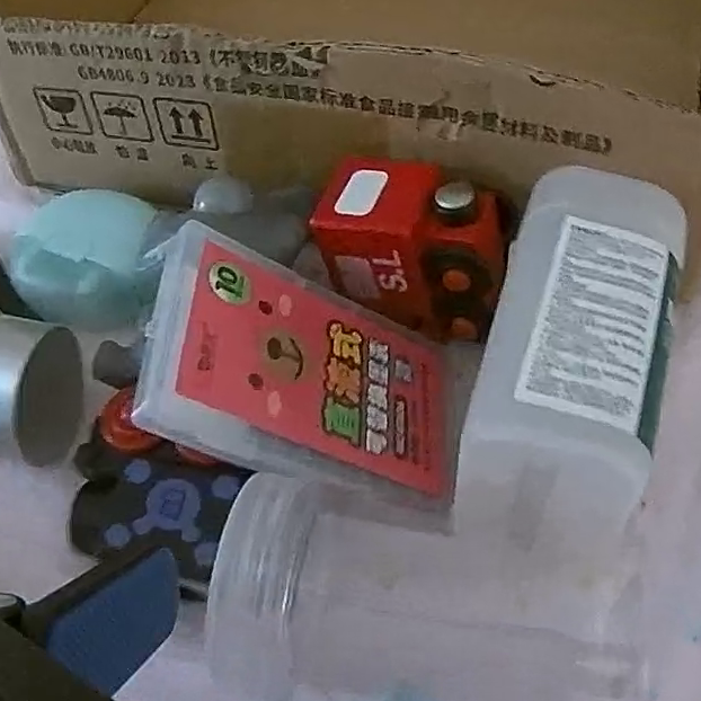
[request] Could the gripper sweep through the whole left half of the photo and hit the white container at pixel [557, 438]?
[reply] No.
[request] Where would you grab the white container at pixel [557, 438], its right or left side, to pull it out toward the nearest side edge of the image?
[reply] Right.
